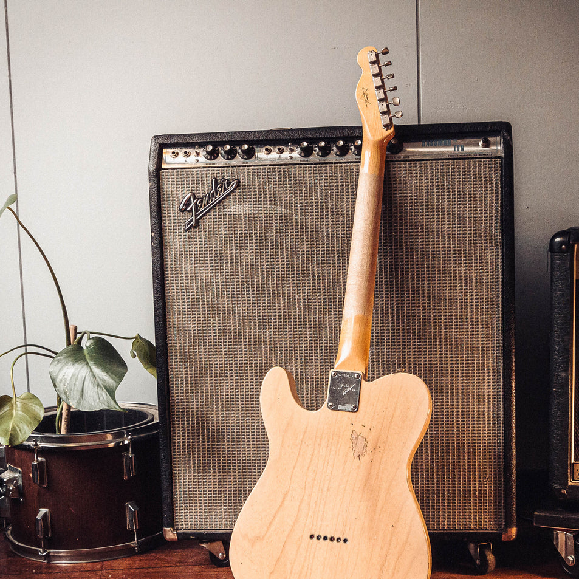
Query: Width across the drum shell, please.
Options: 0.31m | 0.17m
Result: 0.31m
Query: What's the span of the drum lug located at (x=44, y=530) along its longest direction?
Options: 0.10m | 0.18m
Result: 0.10m
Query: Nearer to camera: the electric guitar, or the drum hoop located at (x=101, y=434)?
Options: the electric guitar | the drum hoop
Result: the electric guitar
